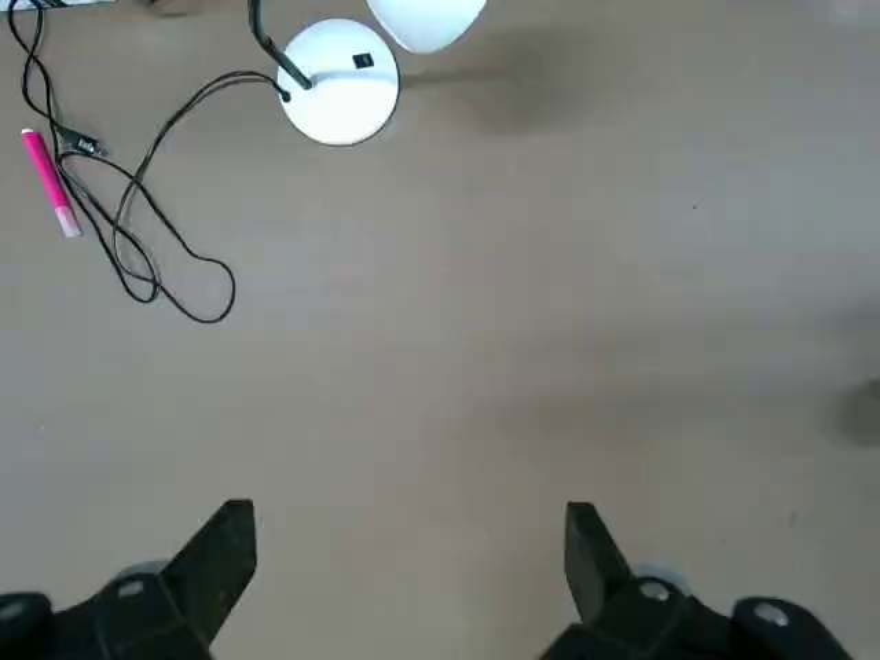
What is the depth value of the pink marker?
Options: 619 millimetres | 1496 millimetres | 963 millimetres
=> 619 millimetres
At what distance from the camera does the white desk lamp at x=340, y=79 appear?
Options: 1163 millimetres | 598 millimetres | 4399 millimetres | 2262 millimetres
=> 598 millimetres
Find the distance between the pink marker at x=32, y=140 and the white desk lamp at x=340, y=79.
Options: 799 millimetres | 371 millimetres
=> 371 millimetres
